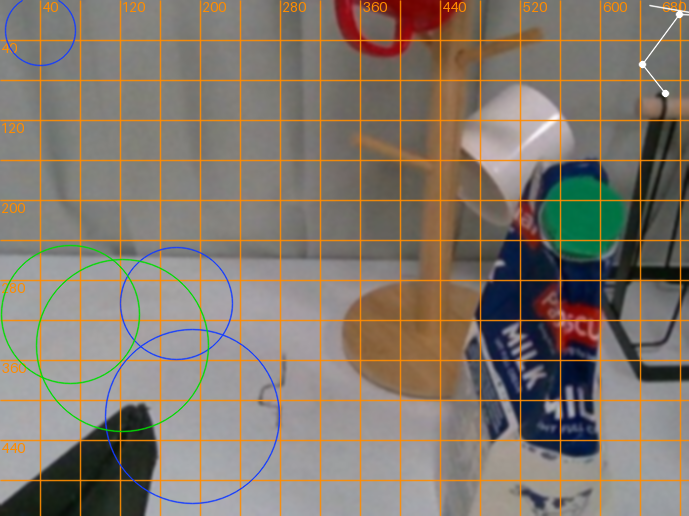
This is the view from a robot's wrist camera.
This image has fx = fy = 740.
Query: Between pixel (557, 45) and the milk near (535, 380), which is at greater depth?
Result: Pixel (557, 45)
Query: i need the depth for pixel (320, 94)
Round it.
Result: About 20 inches
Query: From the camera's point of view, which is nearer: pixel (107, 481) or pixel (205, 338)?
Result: Pixel (107, 481)
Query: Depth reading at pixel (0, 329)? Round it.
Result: About 22 inches
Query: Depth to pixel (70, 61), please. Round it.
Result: About 21 inches
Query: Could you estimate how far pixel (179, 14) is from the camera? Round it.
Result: About 20 inches
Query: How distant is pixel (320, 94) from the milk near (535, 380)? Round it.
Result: About 11 inches
